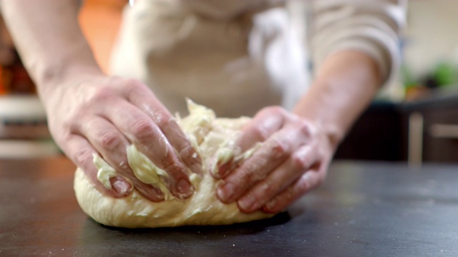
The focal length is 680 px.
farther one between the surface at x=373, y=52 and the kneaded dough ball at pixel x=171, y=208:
surface at x=373, y=52
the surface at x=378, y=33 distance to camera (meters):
0.851
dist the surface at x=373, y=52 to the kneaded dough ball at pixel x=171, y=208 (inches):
13.9
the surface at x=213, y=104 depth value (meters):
0.917
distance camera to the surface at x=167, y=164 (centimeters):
60.5
